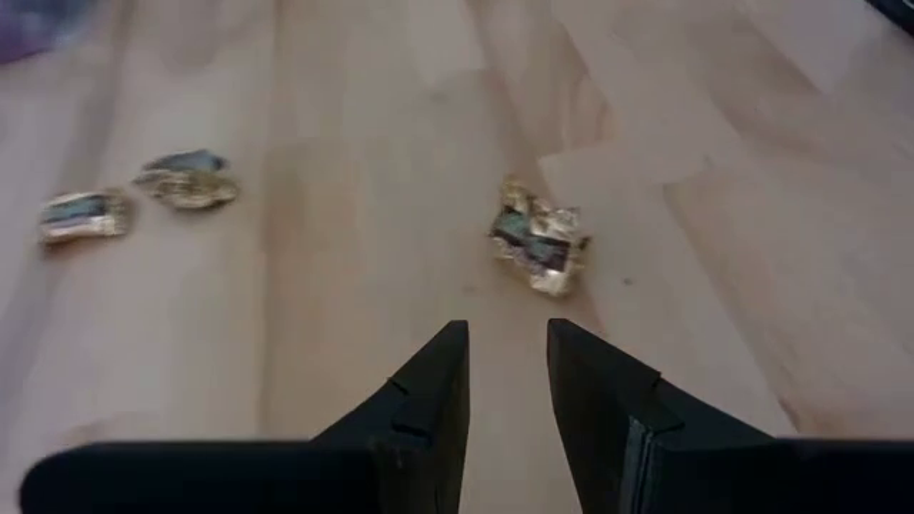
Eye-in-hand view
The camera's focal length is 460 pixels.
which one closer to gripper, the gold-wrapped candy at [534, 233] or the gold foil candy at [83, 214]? The gold-wrapped candy
